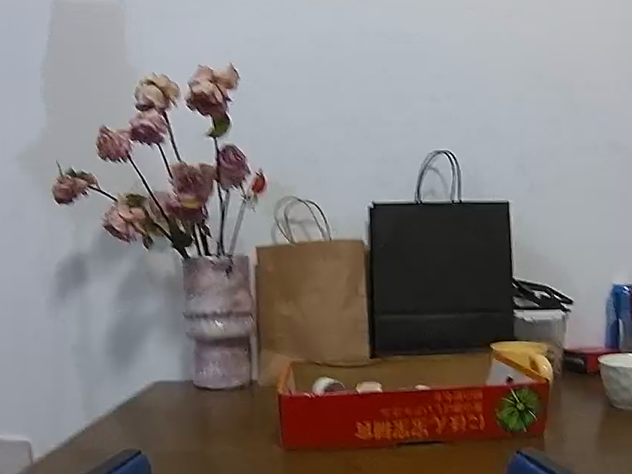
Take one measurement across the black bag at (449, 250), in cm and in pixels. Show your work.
Physical size ≈ 25.6 cm
Opposite edges: (370, 255), (510, 247)
Apparent size = √((510 - 370)² + (255 - 247)²) = 140 px
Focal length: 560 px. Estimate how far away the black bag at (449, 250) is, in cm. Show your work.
Distance from the camera = focal length · physical size / apparent size = 560 · 25.6 / 140 = 102.4 cm
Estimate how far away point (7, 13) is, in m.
1.072
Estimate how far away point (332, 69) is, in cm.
106.6
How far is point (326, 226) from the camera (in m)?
1.092
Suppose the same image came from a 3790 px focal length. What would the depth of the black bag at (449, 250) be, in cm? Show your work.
Distance from the camera = focal length · physical size / apparent size = 3790 · 25.6 / 140 = 693.0 cm
